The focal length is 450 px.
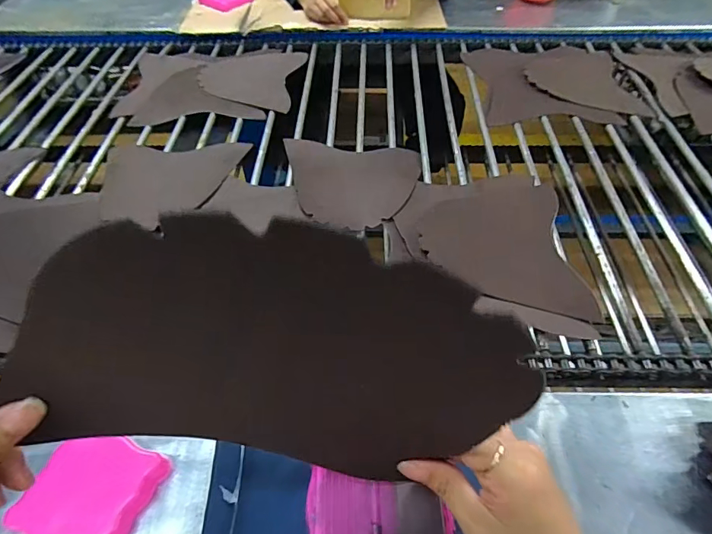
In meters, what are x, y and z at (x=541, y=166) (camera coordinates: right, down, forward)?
(0.312, -0.169, 0.751)

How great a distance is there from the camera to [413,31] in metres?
1.03

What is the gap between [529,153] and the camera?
76.4 cm

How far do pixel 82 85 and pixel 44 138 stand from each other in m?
0.16

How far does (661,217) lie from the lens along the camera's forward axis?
0.68m

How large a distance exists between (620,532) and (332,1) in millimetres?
1076

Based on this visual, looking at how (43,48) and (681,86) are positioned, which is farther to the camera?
(43,48)

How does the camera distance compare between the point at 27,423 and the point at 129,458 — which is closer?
the point at 27,423

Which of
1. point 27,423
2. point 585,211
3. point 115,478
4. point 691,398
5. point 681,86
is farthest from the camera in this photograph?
point 681,86

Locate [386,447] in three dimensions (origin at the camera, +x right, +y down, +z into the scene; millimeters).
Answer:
(19, 117, 289)

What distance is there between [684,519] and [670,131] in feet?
2.24

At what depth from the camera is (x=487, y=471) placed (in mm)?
233

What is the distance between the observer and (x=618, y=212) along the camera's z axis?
681 mm

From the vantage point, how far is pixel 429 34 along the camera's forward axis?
1.03 metres

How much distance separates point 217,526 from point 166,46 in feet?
3.31

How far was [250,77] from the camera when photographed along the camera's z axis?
92.9cm

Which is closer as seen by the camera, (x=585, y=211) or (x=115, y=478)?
(x=115, y=478)

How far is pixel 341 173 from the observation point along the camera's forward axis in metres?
0.70

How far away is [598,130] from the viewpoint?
0.82m

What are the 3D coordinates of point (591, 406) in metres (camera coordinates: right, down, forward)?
(0.249, 0.148, 0.473)

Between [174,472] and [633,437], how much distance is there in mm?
459

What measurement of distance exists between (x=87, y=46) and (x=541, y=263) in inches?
43.20

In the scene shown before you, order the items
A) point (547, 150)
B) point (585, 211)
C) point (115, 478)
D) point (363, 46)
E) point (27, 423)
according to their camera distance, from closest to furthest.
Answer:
1. point (27, 423)
2. point (115, 478)
3. point (585, 211)
4. point (547, 150)
5. point (363, 46)
